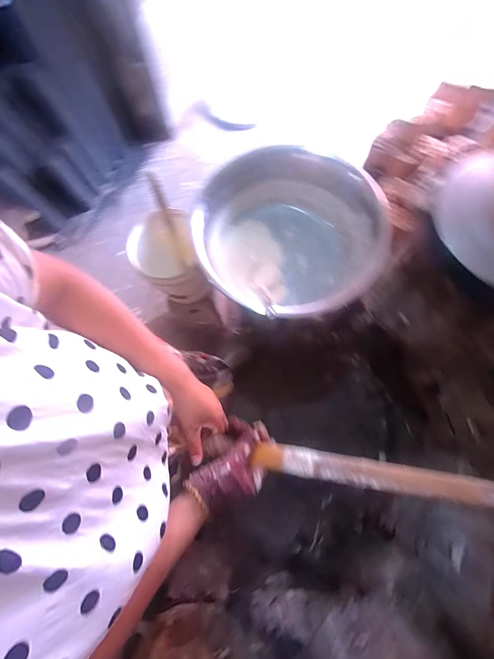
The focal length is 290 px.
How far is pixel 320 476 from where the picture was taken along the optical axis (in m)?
0.405

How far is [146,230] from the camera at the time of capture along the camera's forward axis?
0.951 meters

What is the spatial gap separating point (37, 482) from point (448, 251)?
87.3cm

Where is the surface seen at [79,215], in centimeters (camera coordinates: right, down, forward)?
(-95.4, -65.1, 163.2)

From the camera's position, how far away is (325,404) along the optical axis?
4.590 ft

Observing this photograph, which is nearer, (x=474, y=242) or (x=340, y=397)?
(x=474, y=242)

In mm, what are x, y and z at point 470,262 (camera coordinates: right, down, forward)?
(531, -159, 686)

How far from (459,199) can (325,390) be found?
0.947 m

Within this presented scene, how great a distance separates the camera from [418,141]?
1.106m

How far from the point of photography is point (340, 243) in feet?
3.080

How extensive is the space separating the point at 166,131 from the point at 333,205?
137.4 cm

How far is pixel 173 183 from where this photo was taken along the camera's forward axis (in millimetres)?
1706

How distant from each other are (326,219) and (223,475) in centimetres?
90.2

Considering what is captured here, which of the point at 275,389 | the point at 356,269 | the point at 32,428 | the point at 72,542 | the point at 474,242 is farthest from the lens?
the point at 275,389

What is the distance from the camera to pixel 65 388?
0.774ft

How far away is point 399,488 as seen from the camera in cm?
37.7

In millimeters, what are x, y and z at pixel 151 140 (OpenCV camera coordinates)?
(-601, -1189, 1796)

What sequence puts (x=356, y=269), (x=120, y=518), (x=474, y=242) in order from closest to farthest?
(x=120, y=518) < (x=474, y=242) < (x=356, y=269)

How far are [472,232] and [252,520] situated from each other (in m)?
1.307

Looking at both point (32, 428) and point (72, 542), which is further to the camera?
point (72, 542)

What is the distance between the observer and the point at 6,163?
1379 mm

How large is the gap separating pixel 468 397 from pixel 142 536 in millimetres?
972

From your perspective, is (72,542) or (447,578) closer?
(72,542)
